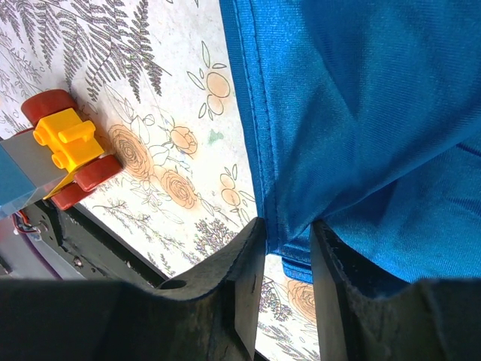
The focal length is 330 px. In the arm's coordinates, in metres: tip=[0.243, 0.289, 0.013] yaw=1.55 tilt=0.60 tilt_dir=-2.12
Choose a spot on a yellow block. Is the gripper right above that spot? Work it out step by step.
Yellow block: pixel (63, 133)
Spot straight below the gripper: (290, 220)
Error right in the picture ~ -0.133 m
Error up in the picture ~ 0.023 m
Picture right, in the arm's axes = (cos(yaw), sin(yaw)) = (cos(1.55), sin(1.55)) = (0.021, 1.000)
Picture up, in the arm's axes = (-sin(yaw), cos(yaw)) = (-1.000, 0.021)
Move = error right * picture right + error up * picture up = -0.133 * (0.021, 1.000) + 0.023 * (-1.000, 0.021) = (-0.026, -0.133) m
Target = tip + move = (0.243, 0.289) + (-0.026, -0.133) = (0.217, 0.156) m
Length of the move = sqrt((-0.026)**2 + (-0.133)**2) = 0.136 m
Lined up (within 0.02 m)? 0.136 >= 0.02, so no
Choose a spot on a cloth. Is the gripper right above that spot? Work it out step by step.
Cloth: pixel (422, 109)
Spot straight below the gripper: (290, 220)
Error right in the picture ~ 0.046 m
Error up in the picture ~ 0.061 m
Picture right, in the arm's axes = (cos(yaw), sin(yaw)) = (cos(1.55), sin(1.55)) = (0.021, 1.000)
Picture up, in the arm's axes = (-sin(yaw), cos(yaw)) = (-1.000, 0.021)
Move = error right * picture right + error up * picture up = 0.046 * (0.021, 1.000) + 0.061 * (-1.000, 0.021) = (-0.060, 0.047) m
Target = tip + move = (0.243, 0.289) + (-0.060, 0.047) = (0.183, 0.336) m
Length of the move = sqrt((-0.060)**2 + 0.047**2) = 0.076 m
Lined up (within 0.02 m)? 0.076 >= 0.02, so no
